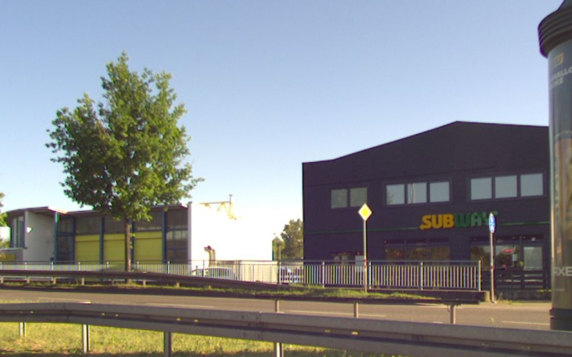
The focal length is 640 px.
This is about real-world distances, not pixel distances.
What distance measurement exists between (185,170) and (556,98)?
870 inches

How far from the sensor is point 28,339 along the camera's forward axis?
1110 centimetres

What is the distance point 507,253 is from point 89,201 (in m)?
22.9

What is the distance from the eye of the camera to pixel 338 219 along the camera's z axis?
1373 inches

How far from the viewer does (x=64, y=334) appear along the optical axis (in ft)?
39.3

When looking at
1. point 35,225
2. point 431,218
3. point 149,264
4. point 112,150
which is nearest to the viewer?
point 112,150

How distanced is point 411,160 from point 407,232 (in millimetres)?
3610

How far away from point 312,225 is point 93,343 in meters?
25.6

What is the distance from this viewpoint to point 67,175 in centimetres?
2858

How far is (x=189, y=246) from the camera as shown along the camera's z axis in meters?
45.4

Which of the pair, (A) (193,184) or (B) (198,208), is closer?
(A) (193,184)

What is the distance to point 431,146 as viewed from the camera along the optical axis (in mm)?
32577

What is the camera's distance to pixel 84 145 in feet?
91.1

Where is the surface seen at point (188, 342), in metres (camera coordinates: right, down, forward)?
(-1.55, 2.54, 10.08)

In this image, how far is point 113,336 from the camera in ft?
38.1

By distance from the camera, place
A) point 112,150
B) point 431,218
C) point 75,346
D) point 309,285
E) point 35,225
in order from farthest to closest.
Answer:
1. point 35,225
2. point 431,218
3. point 112,150
4. point 309,285
5. point 75,346

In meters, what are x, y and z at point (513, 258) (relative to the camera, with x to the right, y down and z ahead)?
(10.85, 3.69, 29.94)

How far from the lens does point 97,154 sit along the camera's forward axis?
28.4 m

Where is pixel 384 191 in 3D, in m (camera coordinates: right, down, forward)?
(5.18, 0.67, 33.75)

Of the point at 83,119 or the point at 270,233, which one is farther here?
the point at 270,233

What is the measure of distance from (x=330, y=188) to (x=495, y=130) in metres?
9.19

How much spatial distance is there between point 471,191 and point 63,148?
1910cm

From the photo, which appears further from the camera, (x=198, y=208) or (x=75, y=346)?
(x=198, y=208)
